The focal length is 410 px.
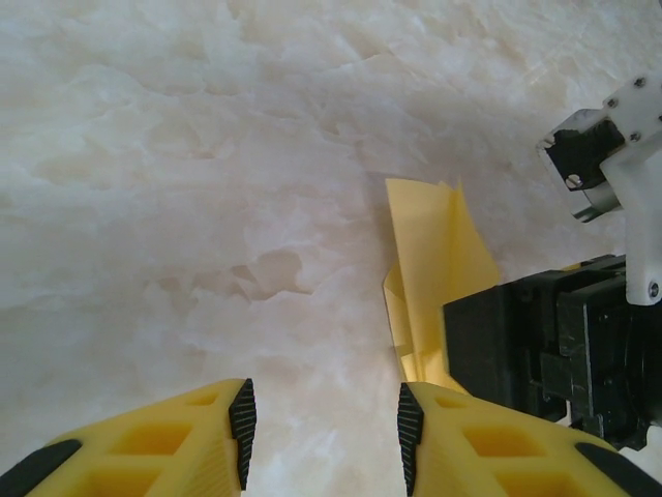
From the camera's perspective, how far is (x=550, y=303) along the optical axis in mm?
150

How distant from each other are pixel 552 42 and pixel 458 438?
476mm

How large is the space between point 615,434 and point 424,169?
19.5 cm

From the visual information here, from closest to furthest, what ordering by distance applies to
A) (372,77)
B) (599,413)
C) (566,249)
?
(599,413), (372,77), (566,249)

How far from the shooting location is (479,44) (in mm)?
364

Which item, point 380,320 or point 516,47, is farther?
point 516,47

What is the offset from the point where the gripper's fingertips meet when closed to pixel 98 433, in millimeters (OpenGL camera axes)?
(-38, 4, 27)

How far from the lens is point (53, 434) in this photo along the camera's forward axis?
0.543ft

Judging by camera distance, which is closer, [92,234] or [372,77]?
[92,234]

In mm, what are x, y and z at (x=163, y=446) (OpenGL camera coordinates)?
(-29, -35, -73)

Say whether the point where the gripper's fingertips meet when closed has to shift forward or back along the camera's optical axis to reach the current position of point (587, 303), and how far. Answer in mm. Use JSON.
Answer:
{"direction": "forward", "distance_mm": 41}

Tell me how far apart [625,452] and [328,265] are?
0.249 meters

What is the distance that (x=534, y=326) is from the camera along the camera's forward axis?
0.163 metres

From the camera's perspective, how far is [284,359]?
0.693ft

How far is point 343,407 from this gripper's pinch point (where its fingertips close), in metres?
0.131

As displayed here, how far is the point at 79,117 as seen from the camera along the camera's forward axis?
209mm

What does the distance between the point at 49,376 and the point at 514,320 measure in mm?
197

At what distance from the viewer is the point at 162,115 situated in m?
0.227

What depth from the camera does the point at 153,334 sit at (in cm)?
19.1

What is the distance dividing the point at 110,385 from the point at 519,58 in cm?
42.3

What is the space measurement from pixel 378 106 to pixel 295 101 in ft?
0.210

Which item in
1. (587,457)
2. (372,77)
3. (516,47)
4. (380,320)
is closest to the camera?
(587,457)

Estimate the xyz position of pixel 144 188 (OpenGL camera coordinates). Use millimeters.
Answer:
(-93, 33, -211)

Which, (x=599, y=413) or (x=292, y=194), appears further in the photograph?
(x=292, y=194)

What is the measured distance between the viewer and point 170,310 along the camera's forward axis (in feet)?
0.648

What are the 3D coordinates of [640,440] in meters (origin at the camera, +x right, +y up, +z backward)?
(0.118, -0.070, -0.150)

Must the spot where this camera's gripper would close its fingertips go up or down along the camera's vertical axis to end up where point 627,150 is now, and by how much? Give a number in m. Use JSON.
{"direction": "up", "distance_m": 0.071}
